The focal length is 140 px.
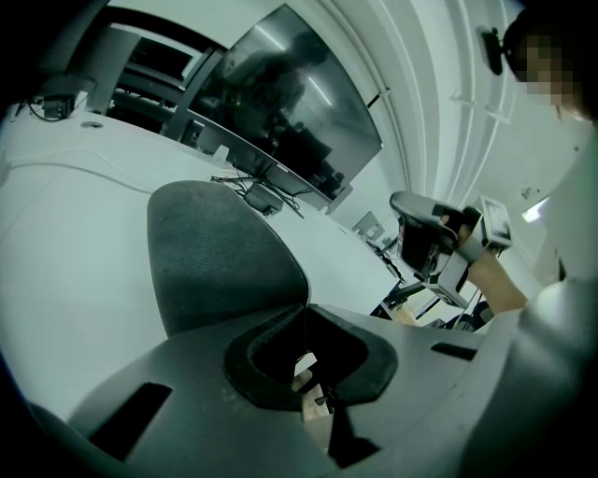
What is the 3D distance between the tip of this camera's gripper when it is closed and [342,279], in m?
0.291

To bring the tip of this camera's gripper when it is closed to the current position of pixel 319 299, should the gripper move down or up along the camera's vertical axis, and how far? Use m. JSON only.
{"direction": "down", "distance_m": 0.059}

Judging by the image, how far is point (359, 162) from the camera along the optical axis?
0.520 metres

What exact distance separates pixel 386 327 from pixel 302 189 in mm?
658

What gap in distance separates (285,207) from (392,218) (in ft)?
7.278

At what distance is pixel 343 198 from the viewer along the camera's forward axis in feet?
2.723

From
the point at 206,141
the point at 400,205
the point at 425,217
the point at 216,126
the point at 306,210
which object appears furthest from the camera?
the point at 306,210

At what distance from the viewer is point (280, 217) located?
40.3 cm

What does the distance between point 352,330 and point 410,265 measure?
7.18 inches

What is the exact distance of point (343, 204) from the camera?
1360mm

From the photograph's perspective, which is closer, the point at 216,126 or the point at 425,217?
the point at 425,217

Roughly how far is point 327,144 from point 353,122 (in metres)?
0.123

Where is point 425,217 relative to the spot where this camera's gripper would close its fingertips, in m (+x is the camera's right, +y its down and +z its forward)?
(0.157, -0.079, 0.039)

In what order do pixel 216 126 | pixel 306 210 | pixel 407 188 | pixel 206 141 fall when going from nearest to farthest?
pixel 216 126
pixel 206 141
pixel 306 210
pixel 407 188

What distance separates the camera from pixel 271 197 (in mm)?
314

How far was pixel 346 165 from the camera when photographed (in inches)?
19.87

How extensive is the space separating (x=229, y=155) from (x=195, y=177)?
0.718 ft

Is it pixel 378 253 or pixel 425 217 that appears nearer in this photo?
pixel 425 217

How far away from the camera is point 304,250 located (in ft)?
1.137

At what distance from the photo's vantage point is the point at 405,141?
99.3cm

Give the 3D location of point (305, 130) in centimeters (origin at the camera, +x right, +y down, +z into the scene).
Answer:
(1.3, -31.1, 34.9)

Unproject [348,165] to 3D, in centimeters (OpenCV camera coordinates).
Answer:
(19.3, -28.8, 51.0)

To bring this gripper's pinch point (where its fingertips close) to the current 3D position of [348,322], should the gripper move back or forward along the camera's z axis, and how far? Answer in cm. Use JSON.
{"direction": "back", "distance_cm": 3.7}

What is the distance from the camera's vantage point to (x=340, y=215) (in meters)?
1.463

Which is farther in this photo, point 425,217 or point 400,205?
point 400,205

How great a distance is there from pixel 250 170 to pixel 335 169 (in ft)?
1.057

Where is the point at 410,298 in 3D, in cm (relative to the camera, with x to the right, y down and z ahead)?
(220.2, 121.9, 226.7)
